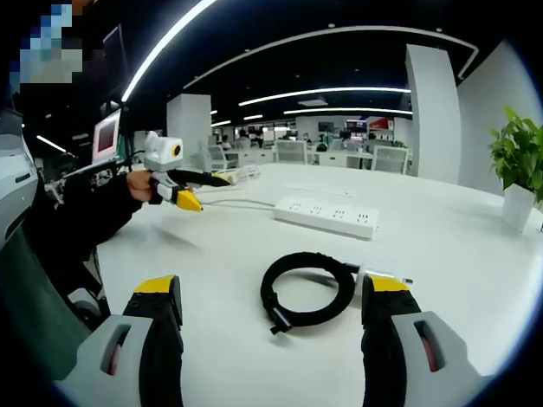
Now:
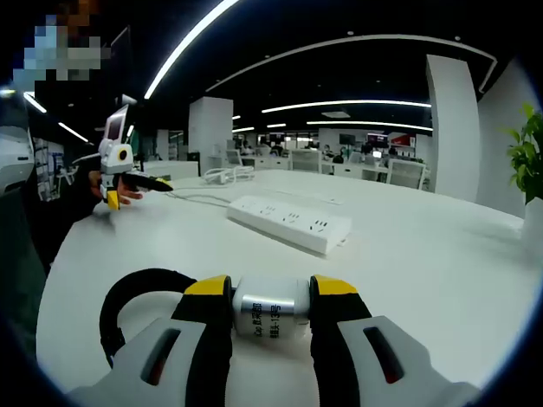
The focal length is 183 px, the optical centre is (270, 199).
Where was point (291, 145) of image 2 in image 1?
[269, 135]
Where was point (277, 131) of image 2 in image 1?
[254, 122]
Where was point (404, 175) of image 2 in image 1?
[388, 159]
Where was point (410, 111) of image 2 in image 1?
[389, 96]
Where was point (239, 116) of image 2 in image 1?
[216, 110]
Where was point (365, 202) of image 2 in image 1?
[371, 192]
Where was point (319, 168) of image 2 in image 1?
[304, 158]
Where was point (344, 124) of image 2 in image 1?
[321, 111]
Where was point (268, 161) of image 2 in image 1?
[253, 154]
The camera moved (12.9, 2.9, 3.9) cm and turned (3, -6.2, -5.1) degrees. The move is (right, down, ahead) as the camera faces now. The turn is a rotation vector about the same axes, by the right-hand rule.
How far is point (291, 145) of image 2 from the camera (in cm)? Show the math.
Match in image 1: (269, 135)
Lens distortion: small
Without the rotation = (269, 135) rotated by (-3, 6.2, 5.1) degrees = (294, 146)
Disparity in x = 294 − 291 = 3 px, too small to triangulate
Estimated depth ≈ 529.2 cm
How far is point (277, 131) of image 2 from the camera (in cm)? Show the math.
Match in image 1: (254, 122)
Lens distortion: too large to triangulate
Estimated depth ≈ 538.8 cm
